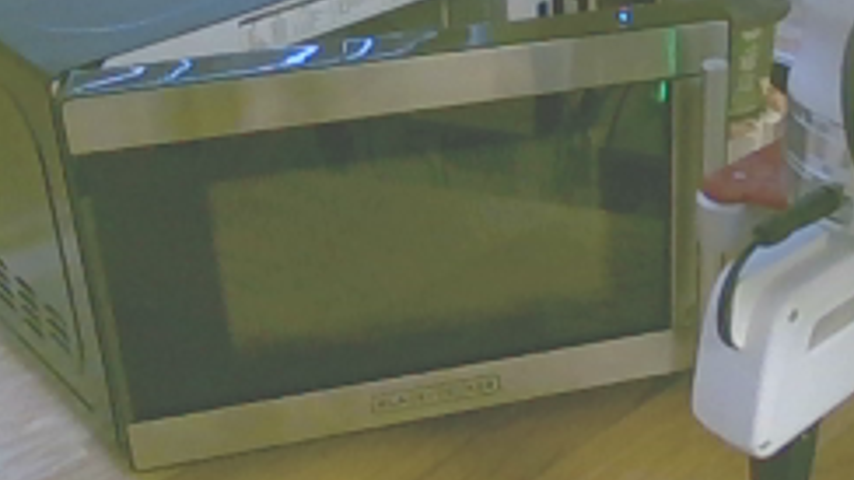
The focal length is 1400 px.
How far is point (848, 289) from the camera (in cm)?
55.3
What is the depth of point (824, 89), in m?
0.54
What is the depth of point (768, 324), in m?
0.52
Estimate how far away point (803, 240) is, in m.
0.55
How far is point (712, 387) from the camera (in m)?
0.55
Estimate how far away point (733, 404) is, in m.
0.54
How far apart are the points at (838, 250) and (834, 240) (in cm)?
0.8
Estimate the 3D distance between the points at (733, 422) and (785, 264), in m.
0.07
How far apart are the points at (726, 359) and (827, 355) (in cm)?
4.6
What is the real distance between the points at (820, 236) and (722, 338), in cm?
5.7
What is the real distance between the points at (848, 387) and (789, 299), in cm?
7.7
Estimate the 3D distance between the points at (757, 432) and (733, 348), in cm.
3.4
